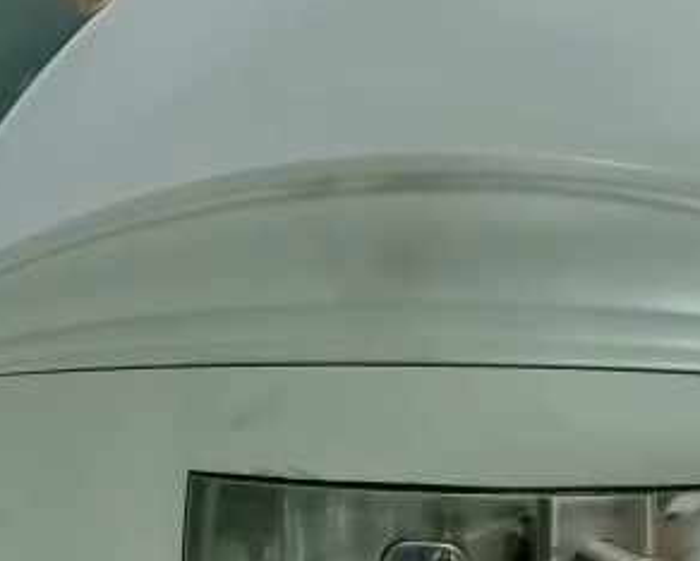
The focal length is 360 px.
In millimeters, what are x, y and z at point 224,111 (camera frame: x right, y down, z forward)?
(-98, -132, 291)

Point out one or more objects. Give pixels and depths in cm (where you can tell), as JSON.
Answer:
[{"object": "brushed steel lock plate", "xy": [276, 540], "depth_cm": 13.7}, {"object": "white door", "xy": [34, 497]}]

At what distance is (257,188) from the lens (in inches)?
8.69

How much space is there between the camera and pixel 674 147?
177 millimetres

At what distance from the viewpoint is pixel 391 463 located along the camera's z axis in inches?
5.60

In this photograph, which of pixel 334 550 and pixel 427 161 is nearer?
pixel 334 550

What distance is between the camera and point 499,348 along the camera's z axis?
6.19 inches

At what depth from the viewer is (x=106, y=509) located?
17.5cm

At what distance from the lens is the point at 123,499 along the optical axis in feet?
0.571

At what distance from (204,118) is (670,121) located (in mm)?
328

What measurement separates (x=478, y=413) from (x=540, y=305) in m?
0.061

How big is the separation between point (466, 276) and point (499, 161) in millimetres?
68

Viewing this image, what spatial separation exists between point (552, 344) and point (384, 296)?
0.084 metres

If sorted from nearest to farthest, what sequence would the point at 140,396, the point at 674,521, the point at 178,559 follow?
the point at 674,521, the point at 178,559, the point at 140,396

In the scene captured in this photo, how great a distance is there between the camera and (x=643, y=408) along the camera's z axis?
12.5 cm

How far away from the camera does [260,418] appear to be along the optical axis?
171mm

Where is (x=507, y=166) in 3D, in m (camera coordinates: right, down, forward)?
(0.078, -0.063, 0.185)

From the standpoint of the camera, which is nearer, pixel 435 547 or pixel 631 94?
pixel 435 547
